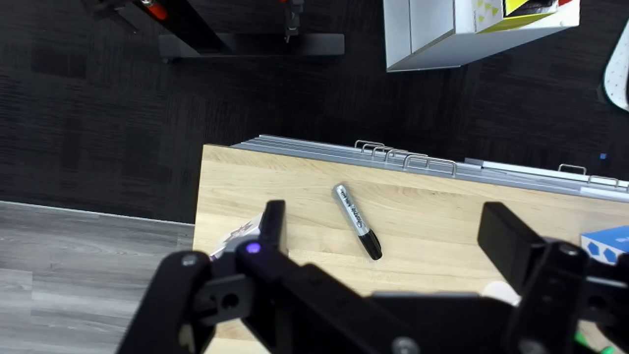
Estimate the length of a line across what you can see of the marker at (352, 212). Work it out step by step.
Real size ≈ 13.8 cm
Opposite edges: (336, 186), (380, 257)
Size in the image = √((380 − 336)² + (257 − 186)²) = 84 px
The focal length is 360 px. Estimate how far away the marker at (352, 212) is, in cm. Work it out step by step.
Distance from the camera = focal length × real size ÷ size in the image = 360 × 13.8 ÷ 84 = 59.1 cm
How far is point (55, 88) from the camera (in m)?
1.37
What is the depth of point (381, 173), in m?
0.59
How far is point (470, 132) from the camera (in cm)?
148.5
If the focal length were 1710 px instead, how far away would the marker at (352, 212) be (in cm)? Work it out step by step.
Distance from the camera = focal length × real size ÷ size in the image = 1710 × 13.8 ÷ 84 = 280.9 cm
